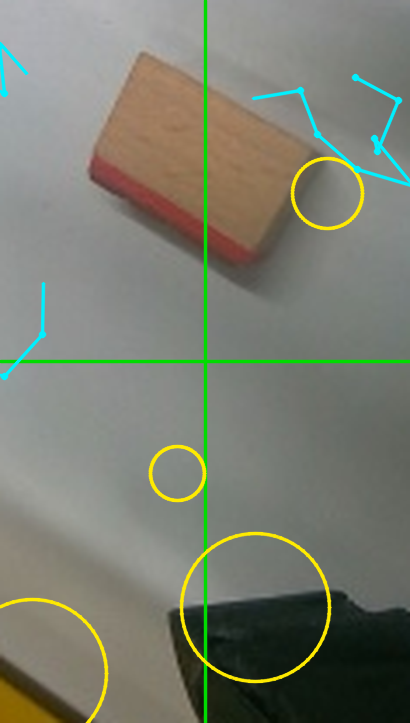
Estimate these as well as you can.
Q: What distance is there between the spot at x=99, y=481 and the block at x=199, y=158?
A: 7.4 centimetres
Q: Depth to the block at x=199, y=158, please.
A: 12.9 centimetres
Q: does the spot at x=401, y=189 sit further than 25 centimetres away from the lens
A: nope
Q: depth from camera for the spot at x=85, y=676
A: 17.5 centimetres
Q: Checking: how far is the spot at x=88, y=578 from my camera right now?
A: 17.0 centimetres
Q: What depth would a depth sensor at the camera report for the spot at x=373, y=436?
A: 14.6 centimetres
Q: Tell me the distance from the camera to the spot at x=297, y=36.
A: 13.5 centimetres
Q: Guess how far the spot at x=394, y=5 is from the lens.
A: 12.9 centimetres
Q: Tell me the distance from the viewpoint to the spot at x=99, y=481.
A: 16.5 centimetres
